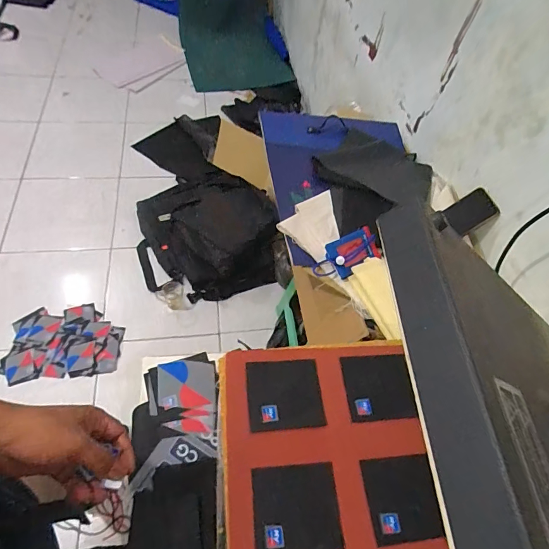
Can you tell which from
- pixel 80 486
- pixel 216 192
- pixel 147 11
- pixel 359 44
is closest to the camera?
pixel 80 486

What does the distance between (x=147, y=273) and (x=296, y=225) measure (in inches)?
32.89

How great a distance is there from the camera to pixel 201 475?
57.3cm

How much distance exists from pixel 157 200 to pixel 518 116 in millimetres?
1289

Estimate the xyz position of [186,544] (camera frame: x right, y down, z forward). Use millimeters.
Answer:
(-120, 369, 529)

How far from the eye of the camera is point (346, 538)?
1.437ft

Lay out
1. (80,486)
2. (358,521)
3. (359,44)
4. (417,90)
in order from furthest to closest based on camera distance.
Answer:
(359,44)
(417,90)
(358,521)
(80,486)

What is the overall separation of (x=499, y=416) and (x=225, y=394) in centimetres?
36.0

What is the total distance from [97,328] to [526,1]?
1383mm

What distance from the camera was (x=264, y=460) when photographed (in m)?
0.472

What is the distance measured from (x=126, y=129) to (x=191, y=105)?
14.23 inches

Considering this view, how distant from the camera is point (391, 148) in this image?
106.5 cm

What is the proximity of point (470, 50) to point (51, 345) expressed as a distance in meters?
1.397

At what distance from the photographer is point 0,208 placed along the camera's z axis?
1523 millimetres

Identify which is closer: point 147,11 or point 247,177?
point 247,177

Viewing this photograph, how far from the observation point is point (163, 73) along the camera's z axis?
207.6cm

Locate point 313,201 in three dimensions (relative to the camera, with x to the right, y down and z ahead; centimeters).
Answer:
(9.0, -16.8, 88.9)

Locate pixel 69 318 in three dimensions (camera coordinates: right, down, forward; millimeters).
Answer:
(-691, 148, 1301)

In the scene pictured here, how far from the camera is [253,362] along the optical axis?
53.4 cm

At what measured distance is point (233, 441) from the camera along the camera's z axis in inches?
19.01

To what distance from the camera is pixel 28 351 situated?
1217 millimetres

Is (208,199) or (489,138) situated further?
(208,199)

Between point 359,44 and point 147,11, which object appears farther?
point 147,11
